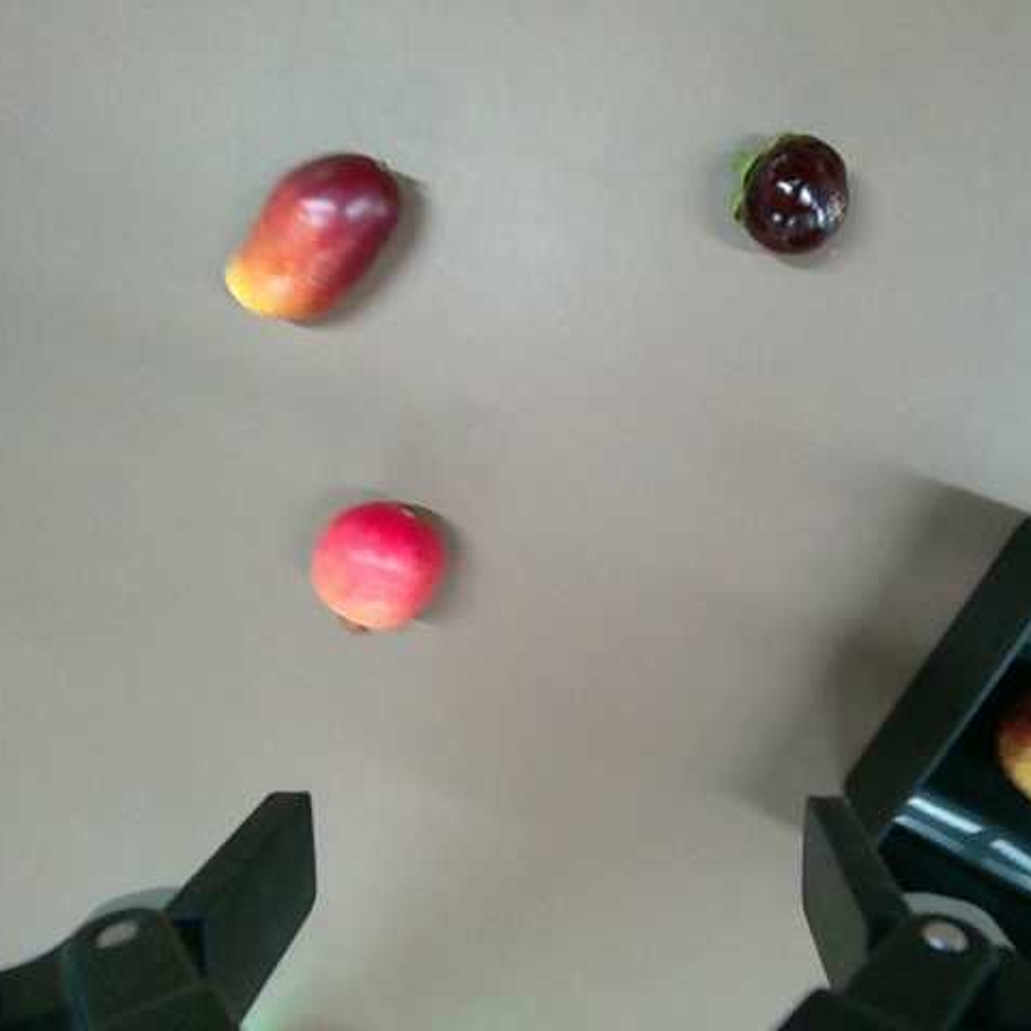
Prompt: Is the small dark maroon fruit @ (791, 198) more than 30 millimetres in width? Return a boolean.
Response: true

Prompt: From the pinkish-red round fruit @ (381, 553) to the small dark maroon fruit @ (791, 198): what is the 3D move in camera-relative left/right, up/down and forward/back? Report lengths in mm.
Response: right 233 millimetres, up 190 millimetres, back 59 millimetres

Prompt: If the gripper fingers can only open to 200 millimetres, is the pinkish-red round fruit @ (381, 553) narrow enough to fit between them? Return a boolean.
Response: true

